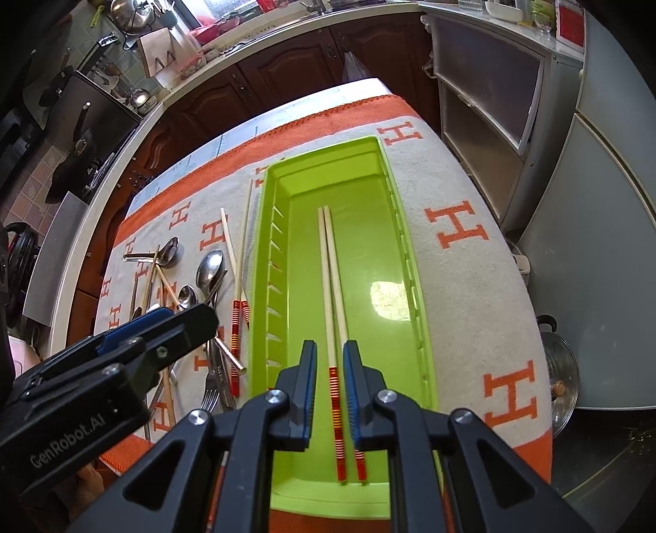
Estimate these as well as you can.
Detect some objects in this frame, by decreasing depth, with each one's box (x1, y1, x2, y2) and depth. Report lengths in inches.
- metal spoon: [123, 237, 179, 267]; 12.1 in
- metal spoon: [196, 250, 227, 304]; 10.1 in
- wooden chopstick: [220, 208, 251, 328]; 8.9 in
- wooden chopstick: [230, 179, 253, 398]; 8.5 in
- metal fork: [201, 343, 219, 413]; 8.2 in
- wooden chopstick: [323, 206, 367, 481]; 7.7 in
- green plastic tray: [248, 137, 437, 519]; 7.3 in

